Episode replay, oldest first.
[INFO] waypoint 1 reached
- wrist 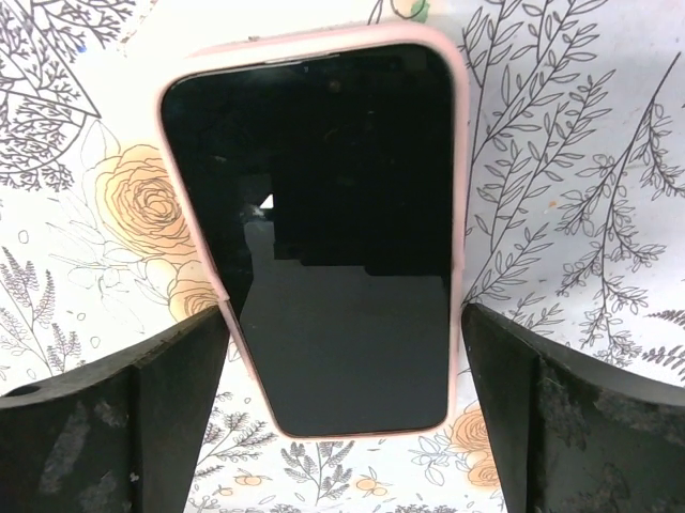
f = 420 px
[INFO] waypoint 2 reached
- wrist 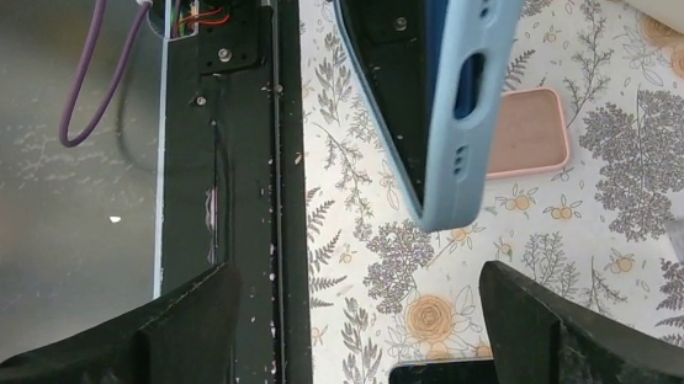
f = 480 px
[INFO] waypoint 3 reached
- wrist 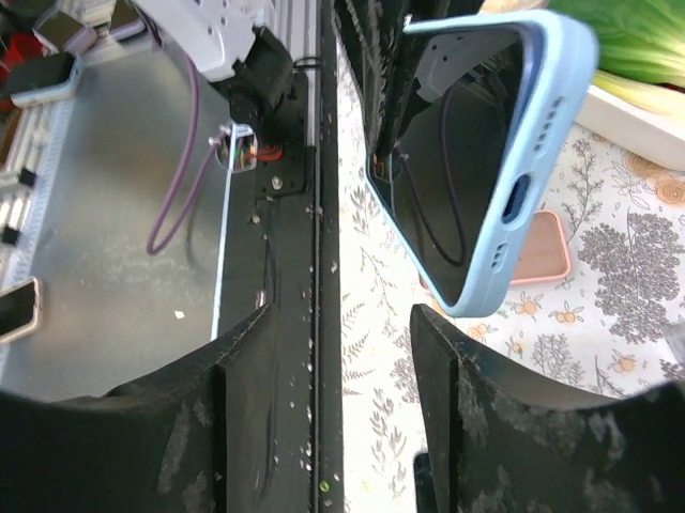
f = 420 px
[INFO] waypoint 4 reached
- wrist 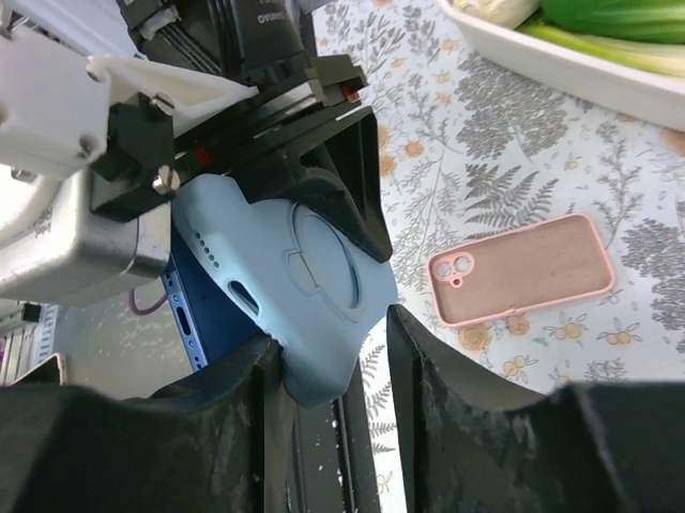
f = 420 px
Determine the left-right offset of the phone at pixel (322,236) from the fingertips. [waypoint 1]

0.005 m left.

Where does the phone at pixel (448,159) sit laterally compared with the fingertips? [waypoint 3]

0.033 m right.

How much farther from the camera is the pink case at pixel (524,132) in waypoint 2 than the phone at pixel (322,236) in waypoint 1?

0.303 m.

